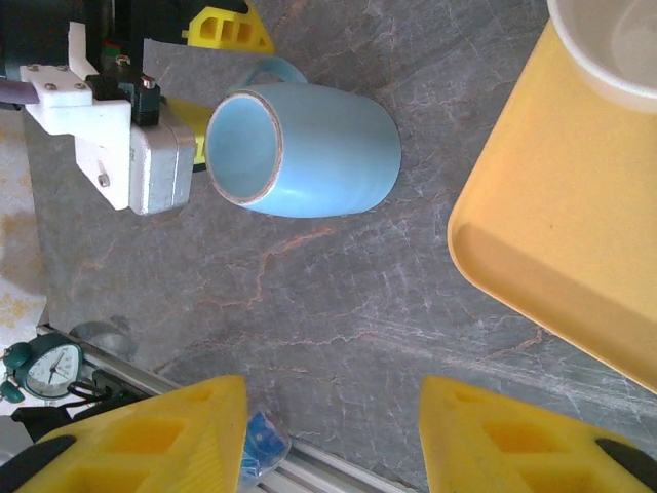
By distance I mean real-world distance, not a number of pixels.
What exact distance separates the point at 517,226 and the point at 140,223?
39.9cm

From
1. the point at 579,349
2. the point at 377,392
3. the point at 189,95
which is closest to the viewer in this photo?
the point at 579,349

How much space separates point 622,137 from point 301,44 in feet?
0.712

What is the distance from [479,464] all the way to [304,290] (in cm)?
27.5

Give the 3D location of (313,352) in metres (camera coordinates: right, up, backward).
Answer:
(-0.016, -0.091, -0.333)

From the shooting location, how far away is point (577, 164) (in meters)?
0.206

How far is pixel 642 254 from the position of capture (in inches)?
7.73

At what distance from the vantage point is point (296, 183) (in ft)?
0.666

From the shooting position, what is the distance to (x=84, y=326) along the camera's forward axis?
0.582 m

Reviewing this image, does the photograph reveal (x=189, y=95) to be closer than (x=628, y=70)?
No

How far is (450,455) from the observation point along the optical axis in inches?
2.81

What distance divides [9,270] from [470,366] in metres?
0.738

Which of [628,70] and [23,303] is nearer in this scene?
[628,70]

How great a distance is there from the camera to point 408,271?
274mm

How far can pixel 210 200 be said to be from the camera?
14.97 inches

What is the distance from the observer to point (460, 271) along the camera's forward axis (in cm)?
23.7

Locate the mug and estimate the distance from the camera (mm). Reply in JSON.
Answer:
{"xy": [319, 149], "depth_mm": 205}

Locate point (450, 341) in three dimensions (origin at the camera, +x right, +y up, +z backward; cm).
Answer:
(7.7, -6.5, -26.3)
